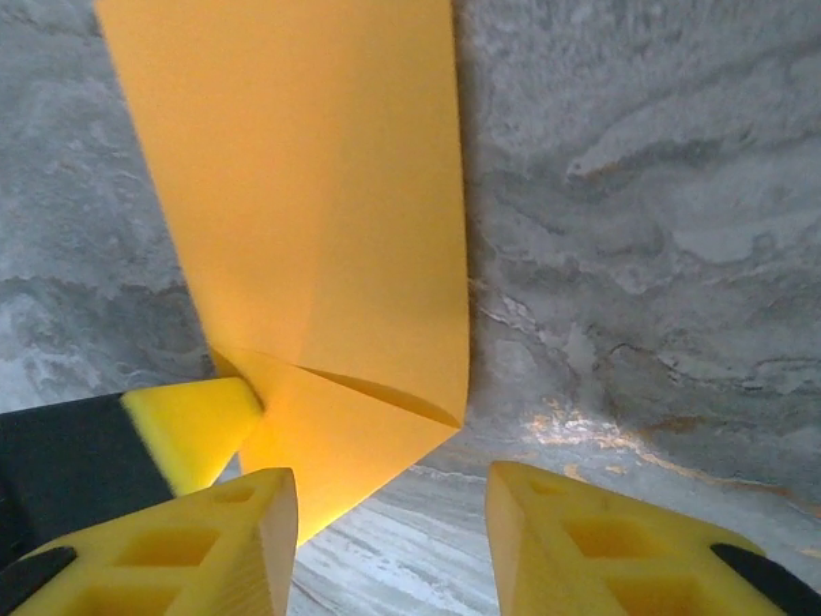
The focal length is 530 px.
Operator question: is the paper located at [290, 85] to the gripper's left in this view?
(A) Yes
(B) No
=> A
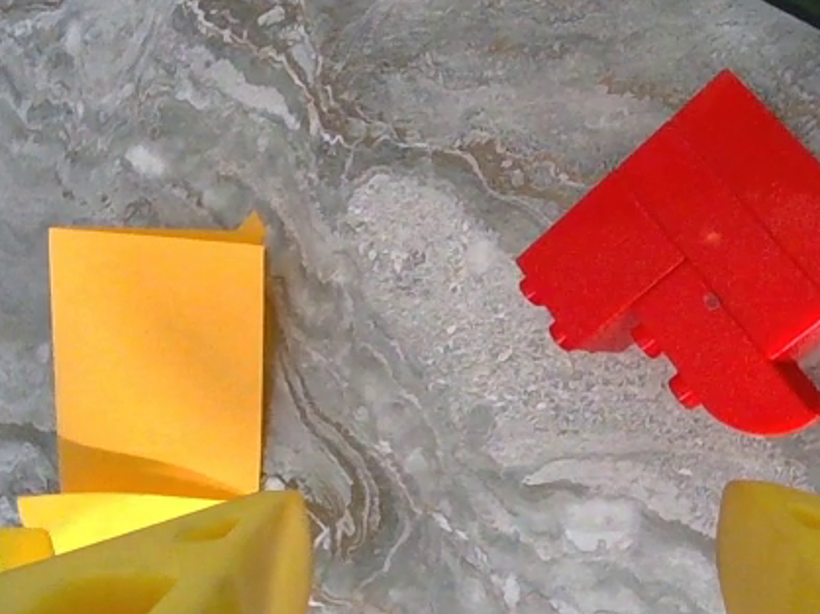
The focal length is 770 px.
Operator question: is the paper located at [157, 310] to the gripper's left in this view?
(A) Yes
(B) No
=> A
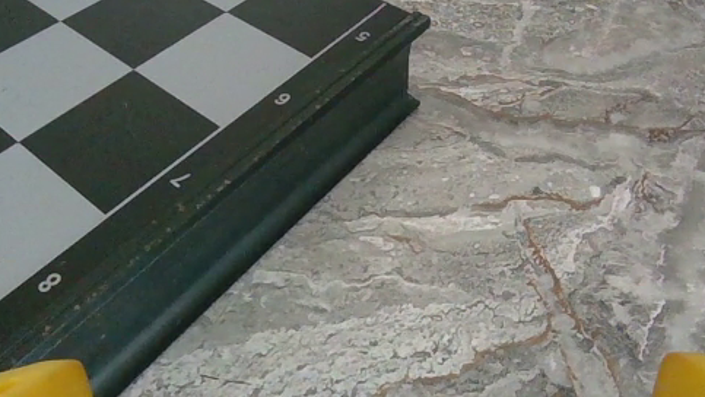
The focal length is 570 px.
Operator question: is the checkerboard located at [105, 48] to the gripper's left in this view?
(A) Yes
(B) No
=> A
